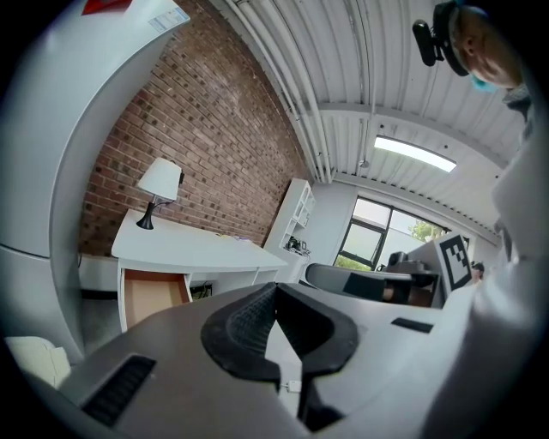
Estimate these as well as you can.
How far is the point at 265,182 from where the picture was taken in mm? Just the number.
1702

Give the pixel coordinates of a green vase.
not visible

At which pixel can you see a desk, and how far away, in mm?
185,251, 544 mm

